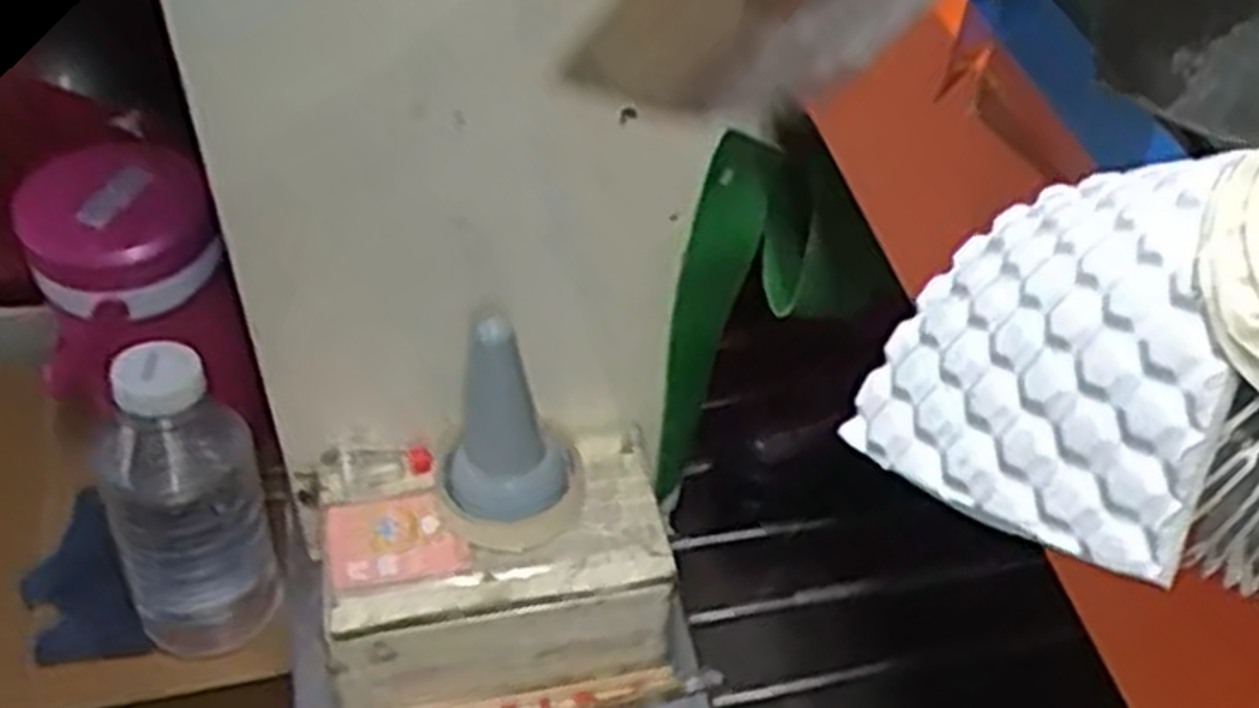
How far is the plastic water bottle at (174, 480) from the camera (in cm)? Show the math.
Opposite edges: (143, 342), (228, 652)
True size ≈ 19.9 cm
Apparent size = sqrt((228 - 143)^2 + (652 - 342)^2) = 321 px
Focal length ≈ 1230 px
Depth = focal length * true size / apparent size = 1230 * 19.9 / 321 = 76.3 cm
